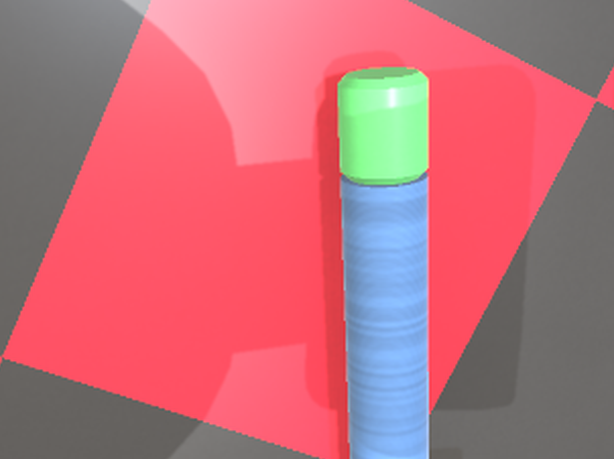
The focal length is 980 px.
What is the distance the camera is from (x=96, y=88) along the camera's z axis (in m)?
0.110

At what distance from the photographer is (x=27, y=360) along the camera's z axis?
11.6 cm

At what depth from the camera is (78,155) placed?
0.112 m

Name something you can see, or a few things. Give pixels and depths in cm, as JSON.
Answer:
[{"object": "pen", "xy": [389, 405], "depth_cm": 12.3}]

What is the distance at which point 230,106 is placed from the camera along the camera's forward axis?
4.58 inches

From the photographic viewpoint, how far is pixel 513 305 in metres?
0.137

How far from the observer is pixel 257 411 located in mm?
129

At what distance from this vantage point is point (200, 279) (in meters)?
0.121
